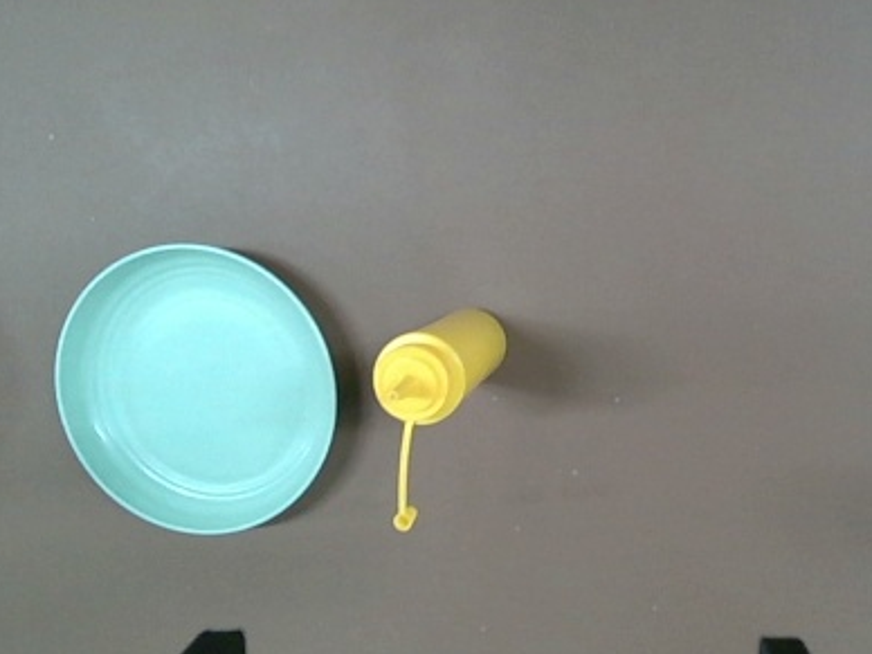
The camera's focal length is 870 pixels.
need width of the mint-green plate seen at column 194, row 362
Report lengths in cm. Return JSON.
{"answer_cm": 19.6}
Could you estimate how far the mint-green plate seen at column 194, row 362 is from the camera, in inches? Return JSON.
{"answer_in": 23.4}
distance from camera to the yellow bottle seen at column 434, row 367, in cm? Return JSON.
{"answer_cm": 43.3}
